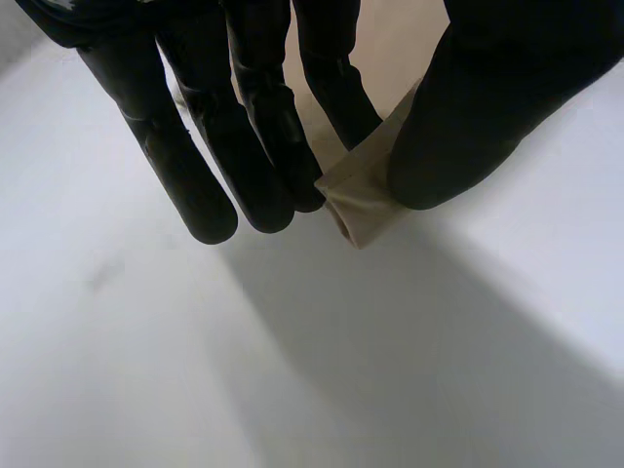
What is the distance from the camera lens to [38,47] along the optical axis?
59.2cm

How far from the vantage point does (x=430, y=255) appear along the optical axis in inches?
10.29

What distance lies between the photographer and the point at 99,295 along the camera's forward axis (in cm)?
32.8

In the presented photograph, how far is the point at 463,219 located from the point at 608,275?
90 mm

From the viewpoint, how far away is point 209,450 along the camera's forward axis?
0.257m

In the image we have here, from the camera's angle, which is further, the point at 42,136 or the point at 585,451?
the point at 42,136

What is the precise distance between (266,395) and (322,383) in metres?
0.040

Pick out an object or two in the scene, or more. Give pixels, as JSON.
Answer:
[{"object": "shorts", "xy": [359, 195]}]

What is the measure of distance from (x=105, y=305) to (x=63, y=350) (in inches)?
2.03

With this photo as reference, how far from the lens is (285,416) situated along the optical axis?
0.250m

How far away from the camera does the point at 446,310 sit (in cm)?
24.6

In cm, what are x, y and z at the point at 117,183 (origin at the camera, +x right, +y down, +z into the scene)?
(-19.6, -5.4, 38.1)

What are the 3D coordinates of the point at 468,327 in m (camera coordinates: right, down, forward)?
(0.098, 0.056, 0.239)

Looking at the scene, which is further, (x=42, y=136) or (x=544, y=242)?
(x=42, y=136)

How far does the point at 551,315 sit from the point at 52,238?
42.5 centimetres

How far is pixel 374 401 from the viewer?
0.238m

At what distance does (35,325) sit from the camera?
0.338 meters
